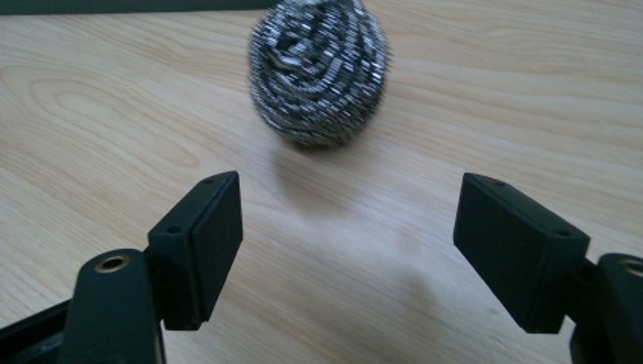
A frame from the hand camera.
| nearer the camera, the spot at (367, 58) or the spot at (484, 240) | the spot at (484, 240) |
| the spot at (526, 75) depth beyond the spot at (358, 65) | 5.1 centimetres |
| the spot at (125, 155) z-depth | 16.0 centimetres |
